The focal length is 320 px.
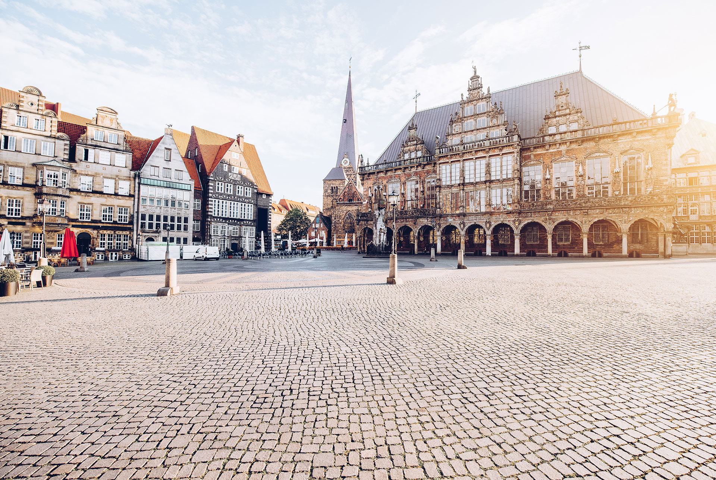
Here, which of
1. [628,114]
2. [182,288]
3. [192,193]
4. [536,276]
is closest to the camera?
[182,288]

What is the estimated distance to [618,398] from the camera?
3238 mm

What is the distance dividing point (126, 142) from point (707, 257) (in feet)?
195

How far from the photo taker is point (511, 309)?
732cm

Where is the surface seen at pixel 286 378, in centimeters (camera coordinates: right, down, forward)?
(-84, 162, 371)

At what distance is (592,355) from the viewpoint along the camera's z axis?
4410mm

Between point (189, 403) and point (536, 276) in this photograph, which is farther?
point (536, 276)

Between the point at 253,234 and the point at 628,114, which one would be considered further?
the point at 253,234

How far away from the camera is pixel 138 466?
2.25 m

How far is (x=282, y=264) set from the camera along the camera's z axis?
75.2ft

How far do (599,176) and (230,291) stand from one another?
32608 mm

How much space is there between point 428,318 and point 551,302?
3.90m

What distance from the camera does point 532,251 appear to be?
3172 centimetres

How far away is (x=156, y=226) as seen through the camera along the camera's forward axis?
34.6 m

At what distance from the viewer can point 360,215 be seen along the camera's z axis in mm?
41688

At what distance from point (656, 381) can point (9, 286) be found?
50.1 feet

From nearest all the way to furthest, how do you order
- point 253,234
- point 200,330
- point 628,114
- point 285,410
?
point 285,410
point 200,330
point 628,114
point 253,234

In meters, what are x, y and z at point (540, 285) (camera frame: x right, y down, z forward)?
(6.31, 1.58, 10.95)

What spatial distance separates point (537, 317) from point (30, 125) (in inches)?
1568

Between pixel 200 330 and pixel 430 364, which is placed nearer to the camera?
pixel 430 364

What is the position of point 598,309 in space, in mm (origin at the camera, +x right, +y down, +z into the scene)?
(5542, 1593, 7293)

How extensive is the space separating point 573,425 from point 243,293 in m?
9.12

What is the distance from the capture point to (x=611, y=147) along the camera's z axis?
92.1 feet
